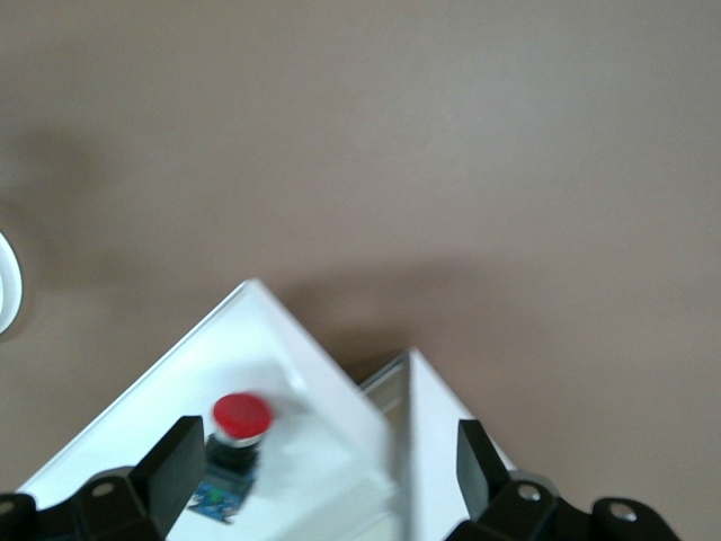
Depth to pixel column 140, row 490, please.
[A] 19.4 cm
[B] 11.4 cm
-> B
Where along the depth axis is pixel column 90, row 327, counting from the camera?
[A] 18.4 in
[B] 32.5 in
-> A
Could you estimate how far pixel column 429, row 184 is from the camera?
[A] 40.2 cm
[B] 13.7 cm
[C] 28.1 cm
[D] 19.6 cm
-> A
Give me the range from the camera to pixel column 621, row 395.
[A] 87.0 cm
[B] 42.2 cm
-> B
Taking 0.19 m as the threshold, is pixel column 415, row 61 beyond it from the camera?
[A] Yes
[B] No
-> A
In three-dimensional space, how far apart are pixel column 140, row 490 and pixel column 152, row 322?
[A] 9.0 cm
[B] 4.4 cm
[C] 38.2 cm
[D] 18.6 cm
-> C
